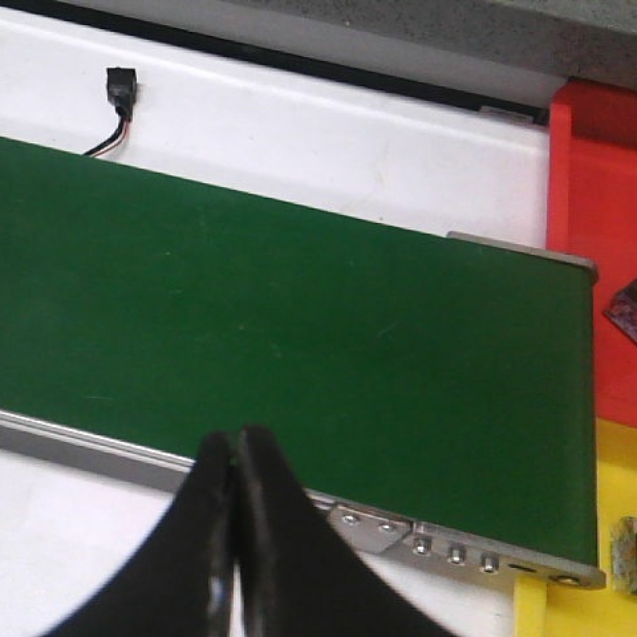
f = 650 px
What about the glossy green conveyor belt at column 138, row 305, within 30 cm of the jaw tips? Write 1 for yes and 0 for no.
1
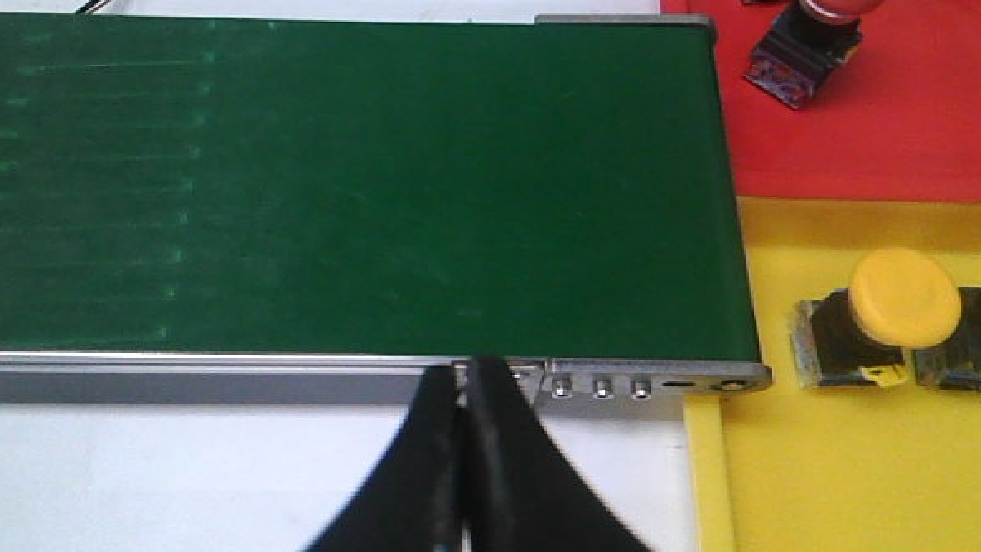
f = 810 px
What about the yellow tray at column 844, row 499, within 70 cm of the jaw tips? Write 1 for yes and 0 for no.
1
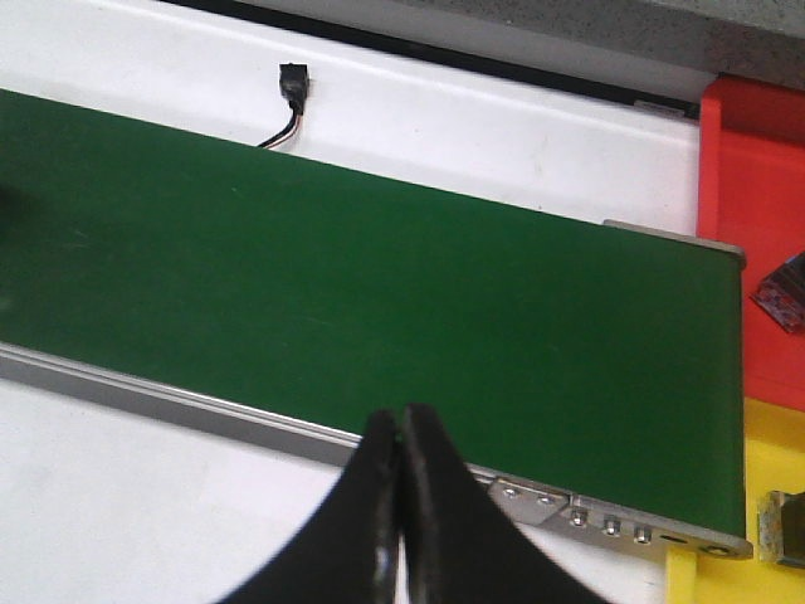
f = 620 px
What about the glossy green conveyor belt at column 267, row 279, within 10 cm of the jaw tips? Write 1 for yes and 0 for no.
0
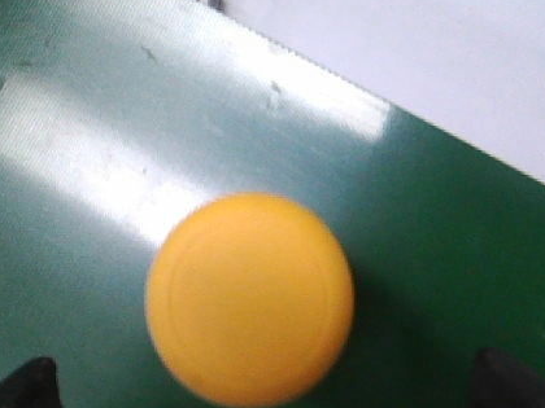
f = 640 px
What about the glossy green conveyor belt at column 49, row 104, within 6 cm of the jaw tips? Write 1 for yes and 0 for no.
0
